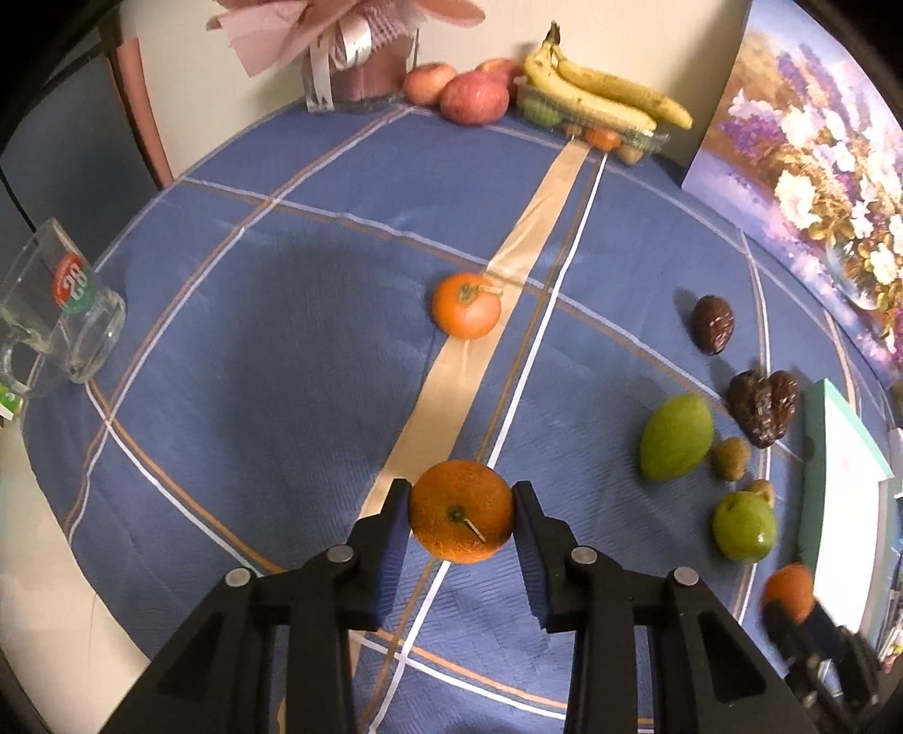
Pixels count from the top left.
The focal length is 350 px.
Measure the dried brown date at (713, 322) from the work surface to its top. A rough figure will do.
~1 inch

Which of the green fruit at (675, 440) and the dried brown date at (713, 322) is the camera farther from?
the dried brown date

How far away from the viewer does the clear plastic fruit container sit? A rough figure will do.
~11 inches

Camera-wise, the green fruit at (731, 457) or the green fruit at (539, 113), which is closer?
the green fruit at (731, 457)

